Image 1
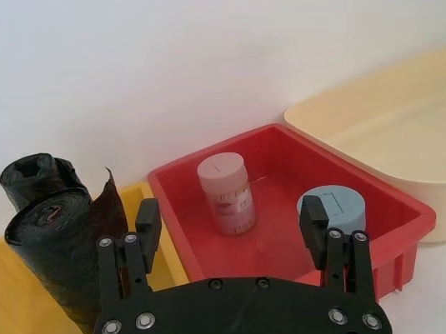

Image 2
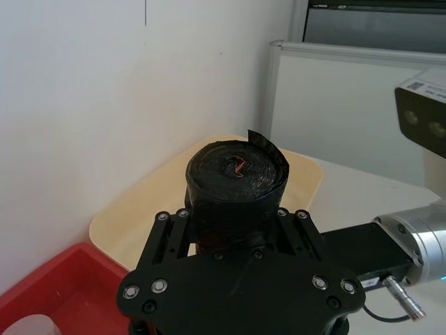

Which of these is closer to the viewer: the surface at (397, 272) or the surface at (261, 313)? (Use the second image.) surface at (261, 313)
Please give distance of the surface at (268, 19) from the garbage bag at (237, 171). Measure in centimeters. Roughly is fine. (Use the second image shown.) 77
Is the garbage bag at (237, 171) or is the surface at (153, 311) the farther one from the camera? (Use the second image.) garbage bag at (237, 171)
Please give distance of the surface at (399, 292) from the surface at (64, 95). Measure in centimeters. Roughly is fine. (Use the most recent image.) 36
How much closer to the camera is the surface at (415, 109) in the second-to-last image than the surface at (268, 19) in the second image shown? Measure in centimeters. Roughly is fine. 22
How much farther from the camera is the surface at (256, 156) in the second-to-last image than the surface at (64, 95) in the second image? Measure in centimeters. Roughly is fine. 14
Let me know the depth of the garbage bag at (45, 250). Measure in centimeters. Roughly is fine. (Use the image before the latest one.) 16
